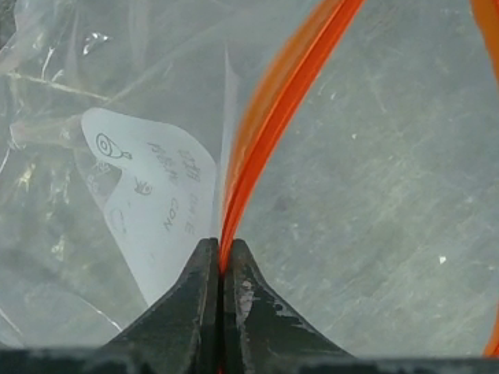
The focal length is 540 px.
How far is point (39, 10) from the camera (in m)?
0.30
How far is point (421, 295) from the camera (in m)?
0.34
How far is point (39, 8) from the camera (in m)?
0.30
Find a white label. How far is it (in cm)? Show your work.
Pixel: (151, 180)
Edge pixels: (102, 215), (213, 160)
Span in the image = √((213 - 102)² + (215 - 160)²) = 124 px
Physical span ≈ 7.4 cm
Distance from the camera = focal length × physical span / span in the image = 540 × 7.4 / 124 = 32.2 cm
